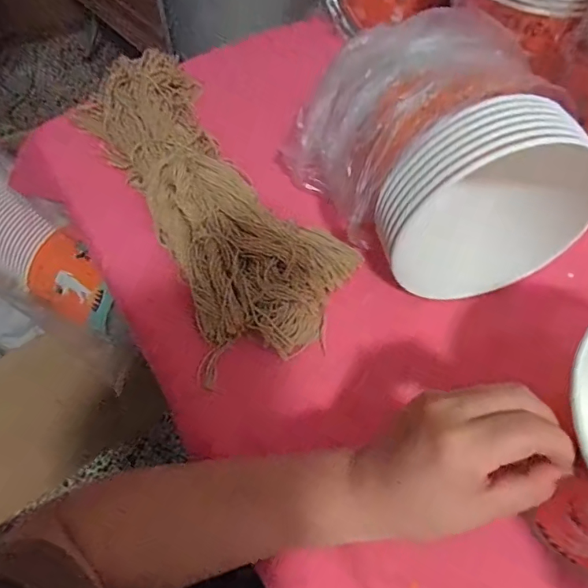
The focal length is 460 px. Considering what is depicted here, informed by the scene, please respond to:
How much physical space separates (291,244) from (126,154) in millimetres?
212

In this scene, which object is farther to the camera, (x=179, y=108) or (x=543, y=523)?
(x=179, y=108)

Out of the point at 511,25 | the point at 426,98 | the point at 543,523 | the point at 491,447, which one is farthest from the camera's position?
the point at 511,25

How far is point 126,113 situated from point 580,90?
44.8cm

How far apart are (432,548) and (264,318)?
204 millimetres

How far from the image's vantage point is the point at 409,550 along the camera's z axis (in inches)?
12.36

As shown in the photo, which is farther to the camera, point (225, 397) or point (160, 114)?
point (160, 114)

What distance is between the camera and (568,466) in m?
0.234

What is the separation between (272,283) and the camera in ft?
1.268

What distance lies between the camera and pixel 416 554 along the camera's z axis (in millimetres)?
313

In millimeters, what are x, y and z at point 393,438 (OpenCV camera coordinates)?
(56, 81, 260)

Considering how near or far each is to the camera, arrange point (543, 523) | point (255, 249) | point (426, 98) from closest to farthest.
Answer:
point (543, 523) → point (426, 98) → point (255, 249)

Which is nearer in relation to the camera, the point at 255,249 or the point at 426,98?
the point at 426,98

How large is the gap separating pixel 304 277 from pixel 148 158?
21.2 cm

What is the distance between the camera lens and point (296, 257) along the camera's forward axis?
39.8 centimetres

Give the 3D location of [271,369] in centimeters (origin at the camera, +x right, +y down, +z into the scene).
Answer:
(-1.8, 6.2, 38.0)

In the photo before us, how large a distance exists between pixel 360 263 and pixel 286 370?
0.414 ft

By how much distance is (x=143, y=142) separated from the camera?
1.554 feet

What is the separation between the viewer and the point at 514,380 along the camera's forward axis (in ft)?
1.281

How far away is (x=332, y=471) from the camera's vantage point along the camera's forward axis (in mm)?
278

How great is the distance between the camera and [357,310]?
1.336 feet

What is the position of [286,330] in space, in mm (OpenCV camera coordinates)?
(-6, 30, 383)

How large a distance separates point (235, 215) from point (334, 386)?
176mm
